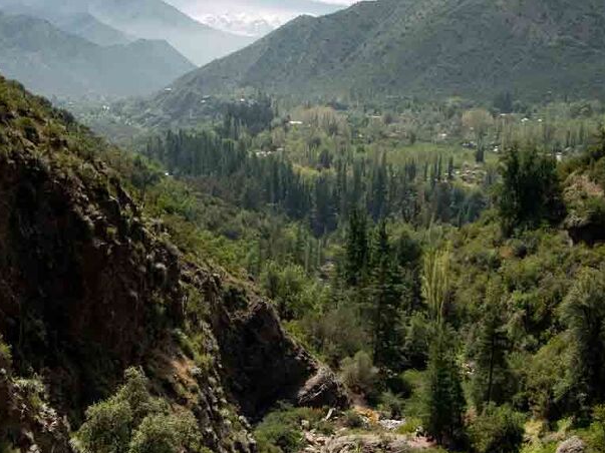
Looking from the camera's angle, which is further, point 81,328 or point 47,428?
point 81,328

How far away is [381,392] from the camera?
55.9m

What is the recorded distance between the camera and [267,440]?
42.6 m

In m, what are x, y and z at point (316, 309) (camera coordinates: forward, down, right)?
(70.07, 8.75, 1.36)

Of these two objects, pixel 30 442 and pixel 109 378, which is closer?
pixel 30 442

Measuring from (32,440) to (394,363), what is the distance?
4678 centimetres

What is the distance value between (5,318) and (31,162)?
716 cm

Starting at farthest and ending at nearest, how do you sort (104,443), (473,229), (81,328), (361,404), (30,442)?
(473,229), (361,404), (81,328), (104,443), (30,442)

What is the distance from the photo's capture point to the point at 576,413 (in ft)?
113

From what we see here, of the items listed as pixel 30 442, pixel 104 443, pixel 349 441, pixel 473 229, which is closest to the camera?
pixel 30 442

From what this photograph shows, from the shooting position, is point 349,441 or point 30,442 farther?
point 349,441

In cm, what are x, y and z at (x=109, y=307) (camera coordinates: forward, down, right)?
(2866, 360, -858)

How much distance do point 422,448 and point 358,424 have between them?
288 inches

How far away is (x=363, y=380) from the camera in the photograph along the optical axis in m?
56.5

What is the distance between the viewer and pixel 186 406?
3043 cm

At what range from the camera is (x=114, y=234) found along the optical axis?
30298 mm

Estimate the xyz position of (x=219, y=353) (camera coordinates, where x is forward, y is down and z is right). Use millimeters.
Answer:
(41646, 8076, -5346)

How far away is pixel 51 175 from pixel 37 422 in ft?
39.2

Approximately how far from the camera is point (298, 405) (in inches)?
1919

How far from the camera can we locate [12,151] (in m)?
25.7

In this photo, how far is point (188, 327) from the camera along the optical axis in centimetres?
3652

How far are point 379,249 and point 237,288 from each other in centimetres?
2738

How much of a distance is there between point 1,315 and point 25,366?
2.02 metres
